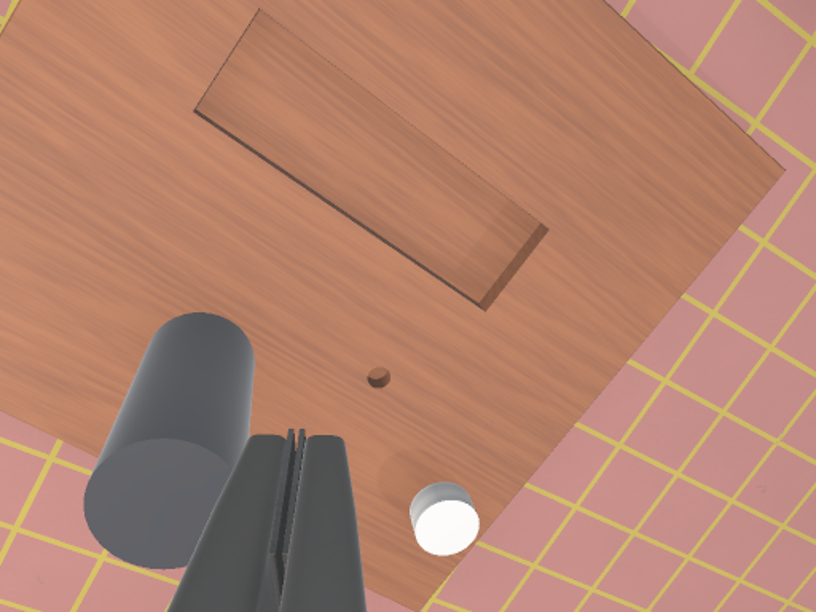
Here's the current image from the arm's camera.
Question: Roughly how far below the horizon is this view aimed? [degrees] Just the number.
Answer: 68

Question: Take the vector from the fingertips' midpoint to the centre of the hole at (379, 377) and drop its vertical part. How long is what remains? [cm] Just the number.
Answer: 3.0

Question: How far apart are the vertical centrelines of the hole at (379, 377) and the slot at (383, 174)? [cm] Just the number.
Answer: 4.7

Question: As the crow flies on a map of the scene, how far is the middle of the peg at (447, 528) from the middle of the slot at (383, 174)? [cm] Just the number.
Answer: 8.7

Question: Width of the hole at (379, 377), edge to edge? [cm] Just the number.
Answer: 0.6

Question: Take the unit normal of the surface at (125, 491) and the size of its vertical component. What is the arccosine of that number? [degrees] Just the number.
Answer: 0

